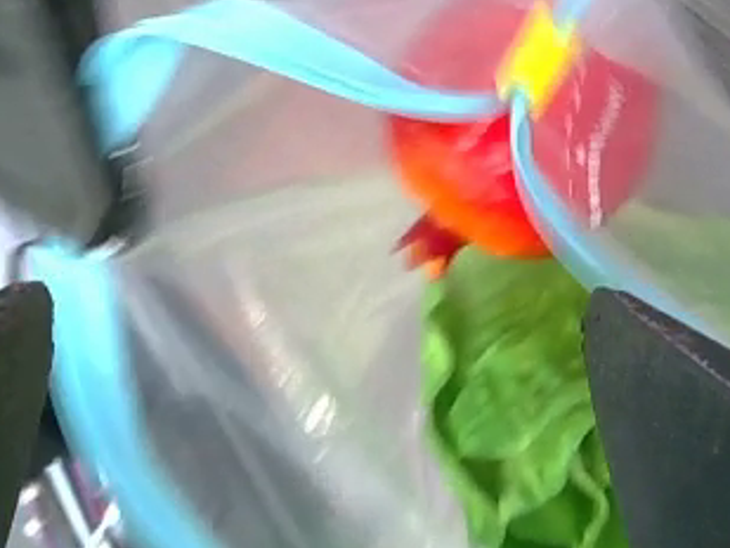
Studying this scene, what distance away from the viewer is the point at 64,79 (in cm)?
16.3

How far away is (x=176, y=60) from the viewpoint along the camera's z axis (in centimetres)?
17.0

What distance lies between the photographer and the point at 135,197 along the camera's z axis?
16.7cm

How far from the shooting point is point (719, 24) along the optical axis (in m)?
0.36

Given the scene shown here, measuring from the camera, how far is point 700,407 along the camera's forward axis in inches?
4.17

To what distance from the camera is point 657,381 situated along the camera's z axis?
0.389ft

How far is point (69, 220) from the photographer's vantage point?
0.538 ft

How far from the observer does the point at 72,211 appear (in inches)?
6.45

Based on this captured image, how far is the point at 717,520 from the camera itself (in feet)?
0.34
